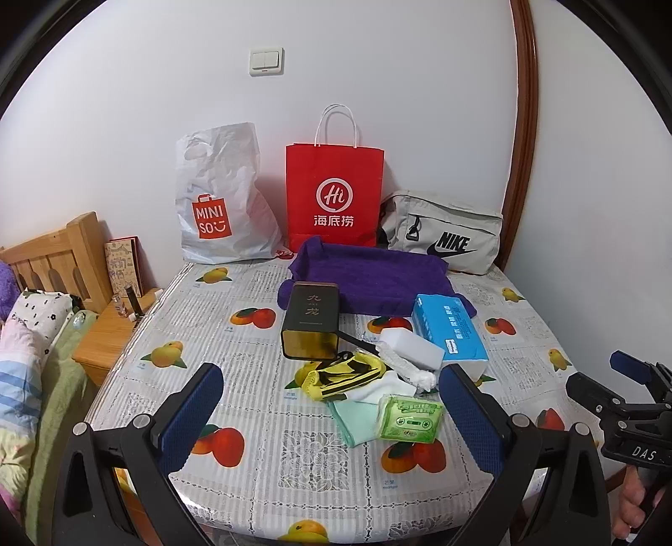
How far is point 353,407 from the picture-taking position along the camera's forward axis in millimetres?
300

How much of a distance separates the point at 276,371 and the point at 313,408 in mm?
82

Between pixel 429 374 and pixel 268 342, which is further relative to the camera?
pixel 268 342

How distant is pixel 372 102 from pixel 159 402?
793 mm

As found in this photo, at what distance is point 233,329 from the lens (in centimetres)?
41.9

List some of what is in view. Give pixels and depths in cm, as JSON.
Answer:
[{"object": "yellow-and-black sock", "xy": [345, 376], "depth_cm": 31.3}, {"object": "grey Nike pouch", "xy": [443, 233], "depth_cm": 59.5}, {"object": "red paper bag", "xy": [334, 198], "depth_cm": 58.0}, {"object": "green tissue pack", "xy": [410, 419], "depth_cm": 25.9}, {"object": "white sponge block", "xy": [414, 347], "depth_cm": 30.1}, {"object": "white Miniso bag", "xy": [219, 198], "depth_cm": 47.2}]

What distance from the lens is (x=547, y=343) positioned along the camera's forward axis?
0.412 m

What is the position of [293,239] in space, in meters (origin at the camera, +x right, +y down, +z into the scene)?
(-0.097, -0.132, 0.643)

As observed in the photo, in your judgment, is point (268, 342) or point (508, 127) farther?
point (508, 127)

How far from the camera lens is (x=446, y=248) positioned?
23.77 inches

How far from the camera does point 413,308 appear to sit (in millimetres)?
462

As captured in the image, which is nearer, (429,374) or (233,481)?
(233,481)

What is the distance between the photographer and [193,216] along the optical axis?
1.656ft

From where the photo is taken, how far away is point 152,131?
514 millimetres

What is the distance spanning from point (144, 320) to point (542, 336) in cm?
84.3

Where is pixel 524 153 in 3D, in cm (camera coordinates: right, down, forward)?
(62.9, -45.2, 57.5)

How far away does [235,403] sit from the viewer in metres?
0.301

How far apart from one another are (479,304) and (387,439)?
1.281 feet
